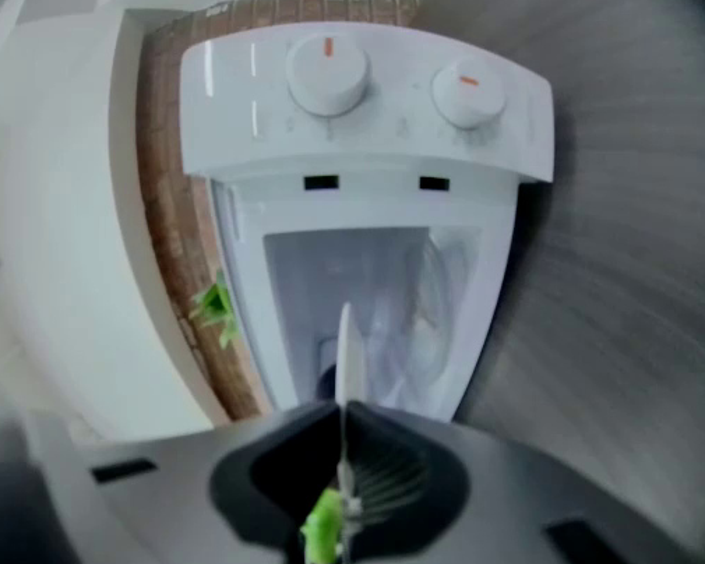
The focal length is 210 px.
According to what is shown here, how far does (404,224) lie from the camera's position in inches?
5.85

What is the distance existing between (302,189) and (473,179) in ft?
0.398

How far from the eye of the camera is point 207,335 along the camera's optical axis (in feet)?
1.918

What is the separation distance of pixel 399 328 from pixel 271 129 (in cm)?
35.7

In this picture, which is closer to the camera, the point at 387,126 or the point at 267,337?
the point at 387,126

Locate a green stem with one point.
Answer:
(325, 520)

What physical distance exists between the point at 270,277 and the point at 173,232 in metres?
0.543

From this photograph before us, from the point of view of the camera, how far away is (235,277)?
0.143 meters

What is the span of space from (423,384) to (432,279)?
145 millimetres

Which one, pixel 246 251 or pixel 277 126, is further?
pixel 246 251

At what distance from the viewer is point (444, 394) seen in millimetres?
231

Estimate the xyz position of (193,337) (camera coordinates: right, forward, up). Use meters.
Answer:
(-0.533, 0.581, -0.176)

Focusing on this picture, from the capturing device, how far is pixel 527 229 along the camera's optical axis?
15.5 centimetres

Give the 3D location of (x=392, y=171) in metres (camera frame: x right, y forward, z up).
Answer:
(0.026, 0.129, 0.072)

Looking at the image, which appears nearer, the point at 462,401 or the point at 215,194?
the point at 215,194

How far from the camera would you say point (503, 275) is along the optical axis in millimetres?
176

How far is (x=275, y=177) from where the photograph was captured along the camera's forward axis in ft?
0.408

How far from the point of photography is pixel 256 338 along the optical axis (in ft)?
0.537
